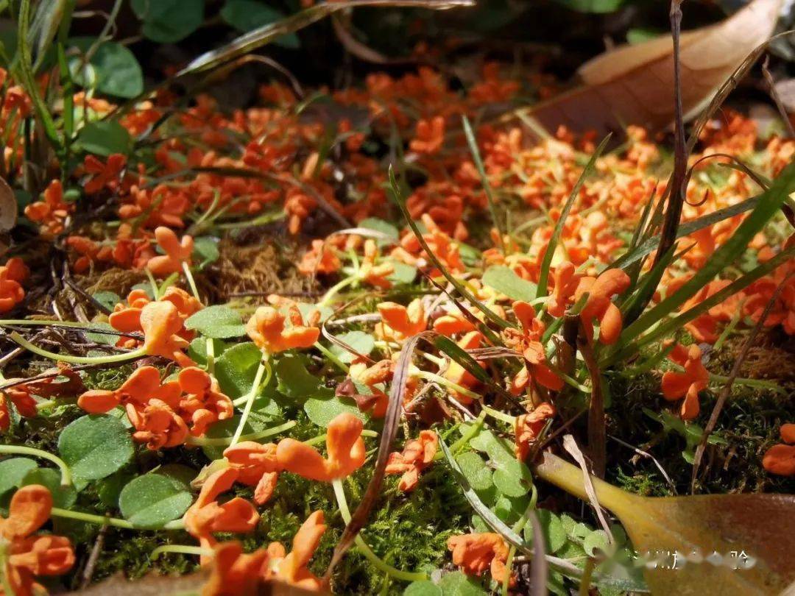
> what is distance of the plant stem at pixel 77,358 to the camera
Close to 122 millimeters.
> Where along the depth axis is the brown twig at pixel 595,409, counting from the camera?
The brown twig at pixel 595,409 sits about 121 millimeters away.
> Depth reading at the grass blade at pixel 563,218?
That's 130 millimeters.
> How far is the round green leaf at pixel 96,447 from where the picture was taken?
I'd say 117 millimeters.
